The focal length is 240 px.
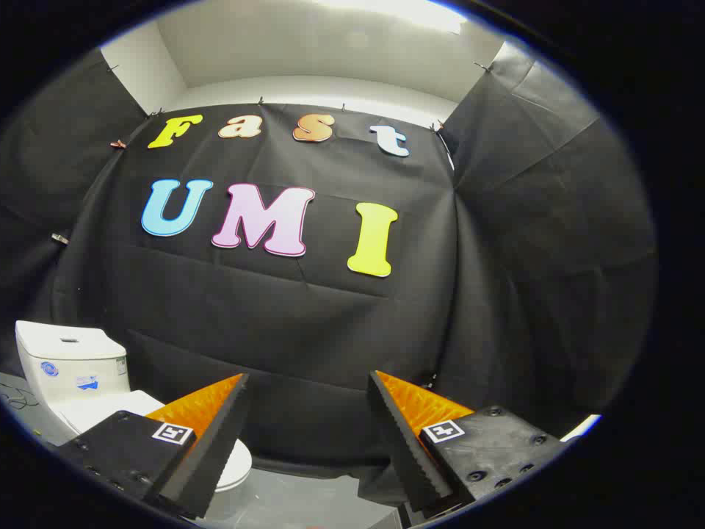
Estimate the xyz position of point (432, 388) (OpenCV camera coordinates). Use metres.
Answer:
(0.324, 0.525, 0.767)

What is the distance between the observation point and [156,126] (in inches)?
35.15

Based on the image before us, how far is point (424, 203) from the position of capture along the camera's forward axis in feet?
3.235

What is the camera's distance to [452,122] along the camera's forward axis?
1.016 metres

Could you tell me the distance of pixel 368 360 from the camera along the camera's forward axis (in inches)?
30.28

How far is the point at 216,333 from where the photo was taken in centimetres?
69.6

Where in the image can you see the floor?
[306, 499]

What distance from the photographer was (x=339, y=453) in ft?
2.098

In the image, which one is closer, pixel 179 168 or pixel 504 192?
pixel 504 192

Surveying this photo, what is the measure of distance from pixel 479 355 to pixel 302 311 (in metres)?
0.628

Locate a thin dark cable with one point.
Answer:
[16, 400]

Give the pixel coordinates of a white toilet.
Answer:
(78,382)

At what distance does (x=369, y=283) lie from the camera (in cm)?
84.2

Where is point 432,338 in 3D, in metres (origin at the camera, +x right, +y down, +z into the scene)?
(0.311, 0.309, 0.833)

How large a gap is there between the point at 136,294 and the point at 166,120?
1.305 meters

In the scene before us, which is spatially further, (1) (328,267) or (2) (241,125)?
(2) (241,125)

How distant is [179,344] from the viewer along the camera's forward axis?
65.3cm

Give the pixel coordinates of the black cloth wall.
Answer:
[291,330]

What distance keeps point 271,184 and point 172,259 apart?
1.718 ft

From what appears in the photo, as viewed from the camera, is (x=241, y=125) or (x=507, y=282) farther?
(x=241, y=125)

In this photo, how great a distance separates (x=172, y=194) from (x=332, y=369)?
1057 mm
